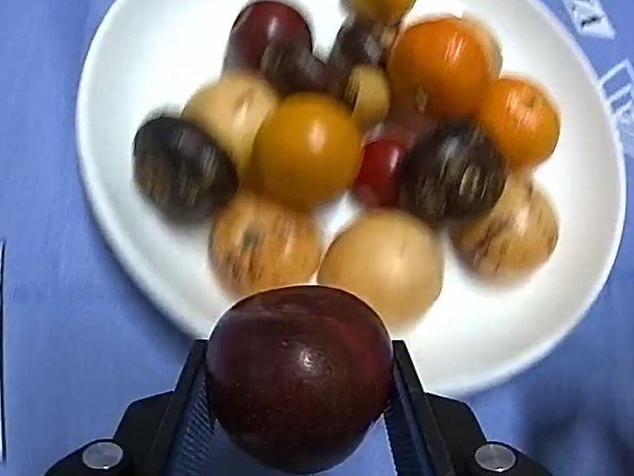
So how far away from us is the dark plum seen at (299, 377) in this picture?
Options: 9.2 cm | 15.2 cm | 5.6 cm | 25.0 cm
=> 9.2 cm
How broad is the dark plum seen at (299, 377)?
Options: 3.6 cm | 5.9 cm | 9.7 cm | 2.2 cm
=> 3.6 cm
